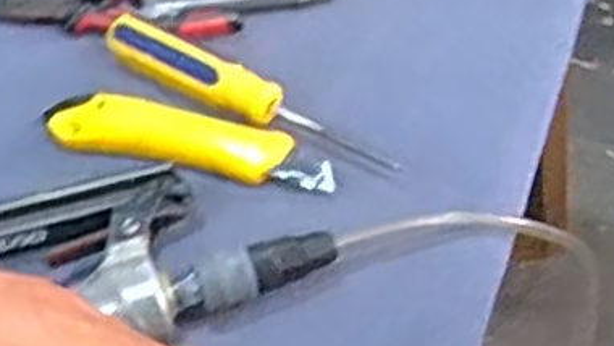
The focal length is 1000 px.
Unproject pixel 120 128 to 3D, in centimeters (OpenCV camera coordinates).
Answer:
(-10.3, -2.5, 58.0)

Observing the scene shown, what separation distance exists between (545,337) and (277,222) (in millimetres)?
833

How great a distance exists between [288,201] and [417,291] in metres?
0.089

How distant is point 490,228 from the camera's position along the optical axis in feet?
1.765

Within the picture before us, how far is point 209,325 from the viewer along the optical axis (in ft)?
1.626

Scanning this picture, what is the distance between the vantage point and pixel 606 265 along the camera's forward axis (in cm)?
137.1

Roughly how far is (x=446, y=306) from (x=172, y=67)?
215 mm

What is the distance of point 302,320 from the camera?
0.505m

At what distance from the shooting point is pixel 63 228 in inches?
20.94

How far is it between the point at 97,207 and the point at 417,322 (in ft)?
0.581

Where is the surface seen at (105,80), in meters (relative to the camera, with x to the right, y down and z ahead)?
(-0.120, -0.056, 0.629)

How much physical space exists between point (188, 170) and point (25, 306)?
1.005 ft

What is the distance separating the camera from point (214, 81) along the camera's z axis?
1.942 ft

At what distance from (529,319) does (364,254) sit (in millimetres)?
846

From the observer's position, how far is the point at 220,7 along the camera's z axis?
66.1 centimetres

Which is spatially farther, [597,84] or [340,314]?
[597,84]

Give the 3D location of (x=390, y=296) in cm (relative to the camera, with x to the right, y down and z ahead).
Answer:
(4.3, 6.5, 51.7)

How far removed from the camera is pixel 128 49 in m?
0.613

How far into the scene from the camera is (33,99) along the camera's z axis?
644 mm
